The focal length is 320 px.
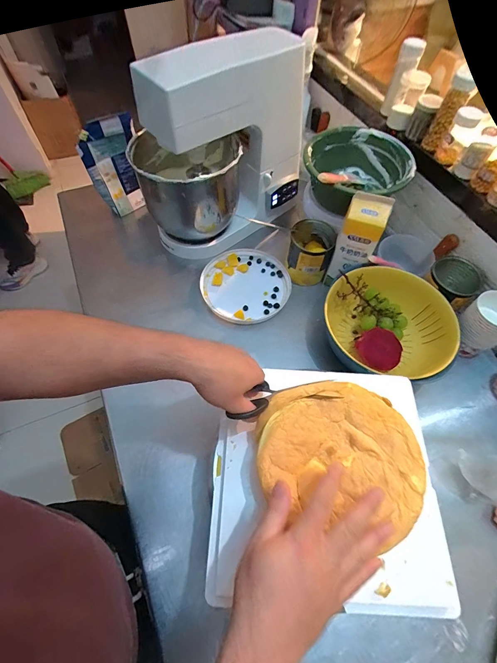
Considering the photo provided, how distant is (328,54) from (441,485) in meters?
1.111

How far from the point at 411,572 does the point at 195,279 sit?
633 millimetres

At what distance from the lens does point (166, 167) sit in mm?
759

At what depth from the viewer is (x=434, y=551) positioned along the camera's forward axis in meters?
0.382

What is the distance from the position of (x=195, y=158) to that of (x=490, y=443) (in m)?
0.780

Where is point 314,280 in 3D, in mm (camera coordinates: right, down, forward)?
(155, -120, 750)

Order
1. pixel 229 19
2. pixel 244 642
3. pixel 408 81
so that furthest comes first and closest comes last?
pixel 229 19 → pixel 408 81 → pixel 244 642

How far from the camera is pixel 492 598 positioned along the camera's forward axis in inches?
18.71

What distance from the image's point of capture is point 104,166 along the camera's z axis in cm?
71.8

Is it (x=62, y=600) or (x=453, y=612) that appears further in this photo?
(x=453, y=612)

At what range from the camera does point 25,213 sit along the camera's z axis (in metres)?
1.602

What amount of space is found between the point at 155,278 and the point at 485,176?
0.709 metres

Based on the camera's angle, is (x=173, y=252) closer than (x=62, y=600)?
No

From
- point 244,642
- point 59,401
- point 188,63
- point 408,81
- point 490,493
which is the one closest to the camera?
point 244,642

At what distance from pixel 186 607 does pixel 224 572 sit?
0.169 meters

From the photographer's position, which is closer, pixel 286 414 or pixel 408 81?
pixel 286 414

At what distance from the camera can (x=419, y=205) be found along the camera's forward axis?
73.3 cm

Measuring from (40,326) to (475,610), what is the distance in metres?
0.694

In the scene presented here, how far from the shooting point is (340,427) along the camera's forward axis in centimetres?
38.2

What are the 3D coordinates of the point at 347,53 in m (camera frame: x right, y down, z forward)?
(0.280, -0.783, 0.901)

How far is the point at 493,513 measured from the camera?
0.526m

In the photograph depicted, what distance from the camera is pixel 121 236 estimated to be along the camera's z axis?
892mm

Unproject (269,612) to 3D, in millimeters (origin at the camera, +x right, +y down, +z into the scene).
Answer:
(16, 216, 245)
